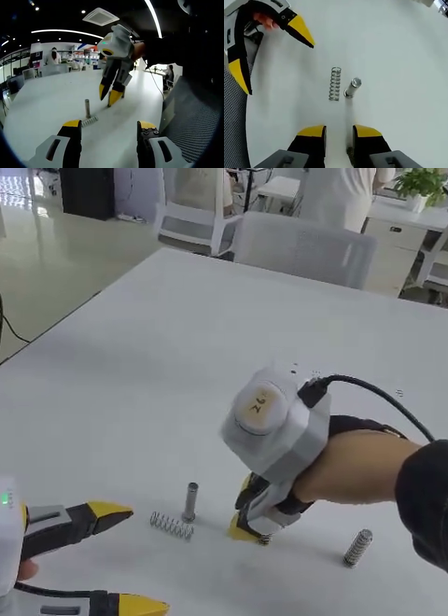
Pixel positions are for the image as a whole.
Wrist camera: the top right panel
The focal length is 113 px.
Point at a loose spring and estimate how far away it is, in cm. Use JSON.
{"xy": [335, 84], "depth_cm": 18.0}
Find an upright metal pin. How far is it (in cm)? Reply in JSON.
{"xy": [352, 87], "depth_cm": 12.7}
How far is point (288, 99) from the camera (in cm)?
17.0
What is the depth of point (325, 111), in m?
0.165
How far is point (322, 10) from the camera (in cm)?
25.3
